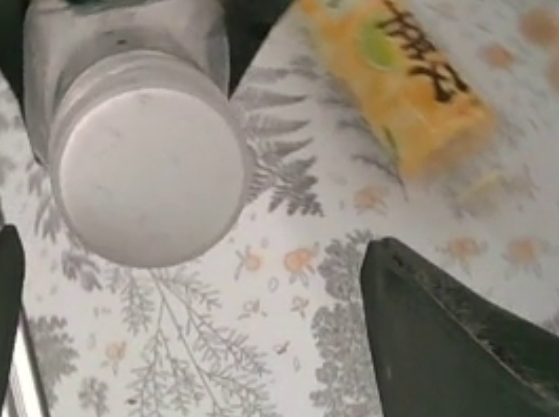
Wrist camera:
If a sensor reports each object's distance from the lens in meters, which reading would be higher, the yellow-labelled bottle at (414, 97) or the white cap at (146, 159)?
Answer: the yellow-labelled bottle
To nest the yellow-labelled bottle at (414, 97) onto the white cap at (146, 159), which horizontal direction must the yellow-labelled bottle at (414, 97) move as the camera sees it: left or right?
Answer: left
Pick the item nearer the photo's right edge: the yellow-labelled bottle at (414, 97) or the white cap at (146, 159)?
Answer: the yellow-labelled bottle
